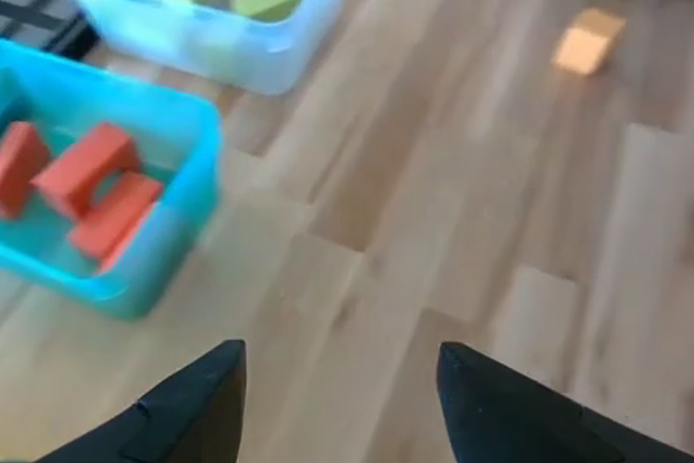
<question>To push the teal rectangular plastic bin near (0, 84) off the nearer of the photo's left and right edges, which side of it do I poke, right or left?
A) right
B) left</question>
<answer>A</answer>
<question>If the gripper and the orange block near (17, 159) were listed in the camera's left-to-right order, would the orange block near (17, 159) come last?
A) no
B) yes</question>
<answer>A</answer>
